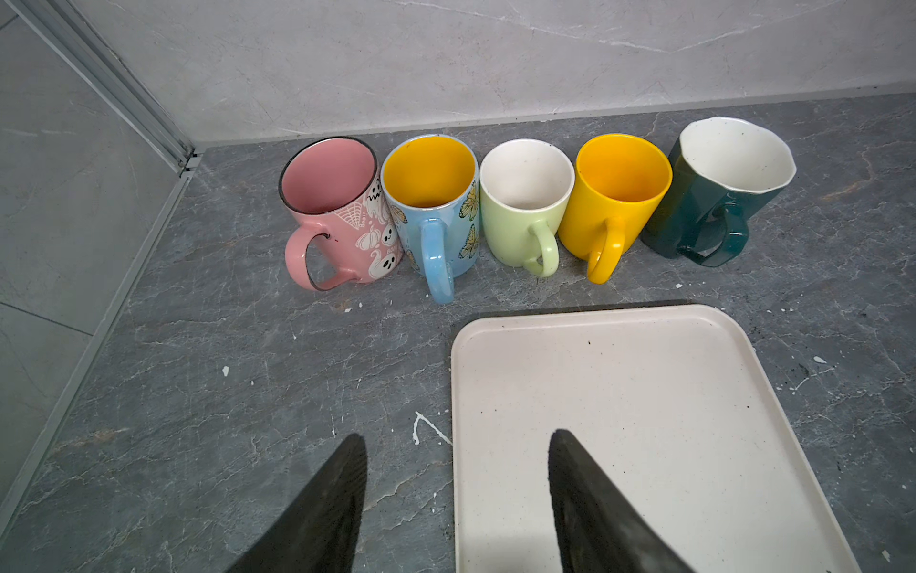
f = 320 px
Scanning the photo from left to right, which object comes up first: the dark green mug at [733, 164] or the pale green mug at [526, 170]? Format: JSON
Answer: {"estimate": "the pale green mug"}
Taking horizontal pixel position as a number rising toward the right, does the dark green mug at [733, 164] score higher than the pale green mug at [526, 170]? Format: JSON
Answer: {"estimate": "yes"}
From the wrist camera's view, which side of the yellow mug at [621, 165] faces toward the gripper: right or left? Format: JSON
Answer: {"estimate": "left"}
